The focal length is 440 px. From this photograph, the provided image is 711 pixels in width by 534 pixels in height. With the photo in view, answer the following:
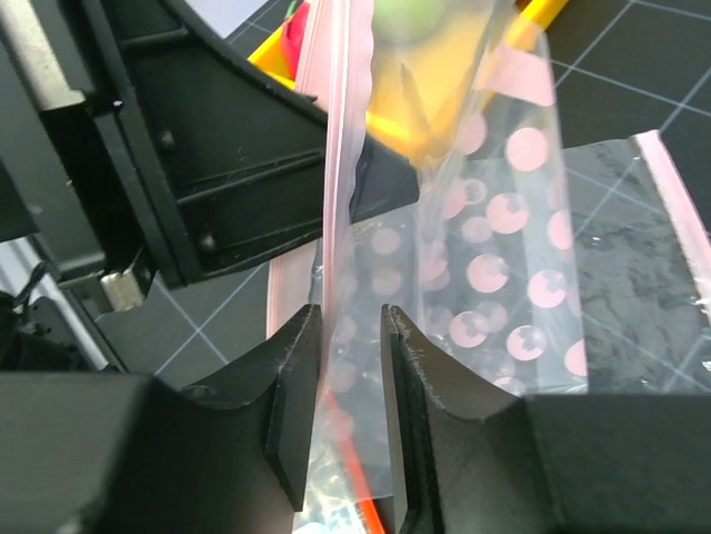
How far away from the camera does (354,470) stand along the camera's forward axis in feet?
1.019

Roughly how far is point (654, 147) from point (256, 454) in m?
0.424

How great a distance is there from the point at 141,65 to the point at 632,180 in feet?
1.248

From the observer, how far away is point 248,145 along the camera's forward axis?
0.124 metres

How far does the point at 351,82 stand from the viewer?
12.4 centimetres

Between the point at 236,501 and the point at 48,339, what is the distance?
16.96 inches

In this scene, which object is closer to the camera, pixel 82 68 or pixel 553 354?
pixel 82 68

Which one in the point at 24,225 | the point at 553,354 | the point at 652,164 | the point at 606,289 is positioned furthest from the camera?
the point at 652,164

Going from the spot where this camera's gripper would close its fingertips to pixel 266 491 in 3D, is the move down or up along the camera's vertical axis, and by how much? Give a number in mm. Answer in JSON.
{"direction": "down", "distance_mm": 19}

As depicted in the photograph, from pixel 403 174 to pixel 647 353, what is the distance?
0.258 metres

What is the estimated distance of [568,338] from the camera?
1.011 ft

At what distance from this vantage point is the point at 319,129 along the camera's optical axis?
5.16 inches

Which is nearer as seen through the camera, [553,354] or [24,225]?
[24,225]

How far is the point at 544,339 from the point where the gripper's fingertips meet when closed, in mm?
215

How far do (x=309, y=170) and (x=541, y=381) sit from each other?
0.808 ft

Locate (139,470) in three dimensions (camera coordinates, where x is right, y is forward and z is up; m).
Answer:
(-0.017, 0.034, -0.016)

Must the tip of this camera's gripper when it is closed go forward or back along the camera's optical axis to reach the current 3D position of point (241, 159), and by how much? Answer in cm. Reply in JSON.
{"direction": "back", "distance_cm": 2.5}

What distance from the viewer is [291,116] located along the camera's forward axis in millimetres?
126

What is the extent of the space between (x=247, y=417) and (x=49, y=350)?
1.406 feet

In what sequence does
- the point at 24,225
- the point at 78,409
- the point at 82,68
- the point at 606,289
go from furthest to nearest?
the point at 606,289 > the point at 24,225 > the point at 82,68 > the point at 78,409

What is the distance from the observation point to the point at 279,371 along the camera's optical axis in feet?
0.291

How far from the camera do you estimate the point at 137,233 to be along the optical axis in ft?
0.371

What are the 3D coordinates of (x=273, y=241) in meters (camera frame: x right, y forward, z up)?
(-0.025, 0.133, 0.008)

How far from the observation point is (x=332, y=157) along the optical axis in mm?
124

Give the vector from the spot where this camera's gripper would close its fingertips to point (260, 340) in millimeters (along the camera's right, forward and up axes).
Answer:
(-82, 234, -47)

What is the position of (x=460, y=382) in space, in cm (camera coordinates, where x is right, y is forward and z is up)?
(2.1, 8.7, -2.3)

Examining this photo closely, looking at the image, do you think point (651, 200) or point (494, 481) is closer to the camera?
point (494, 481)
